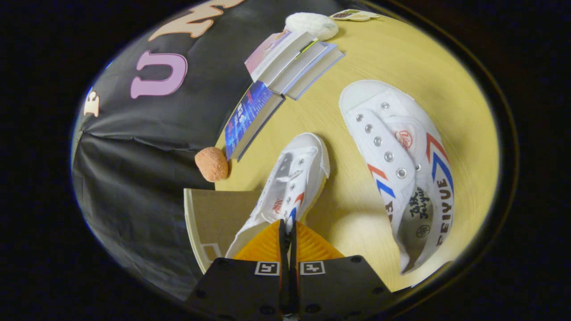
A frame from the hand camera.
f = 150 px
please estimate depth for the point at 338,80 20.7 centimeters
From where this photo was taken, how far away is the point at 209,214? 20.0 centimeters
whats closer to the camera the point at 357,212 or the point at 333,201 The point at 357,212
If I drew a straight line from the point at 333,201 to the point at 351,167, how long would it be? 6.0 centimeters
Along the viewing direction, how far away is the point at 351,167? 18.0 centimeters
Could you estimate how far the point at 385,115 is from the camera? 11.7 centimeters
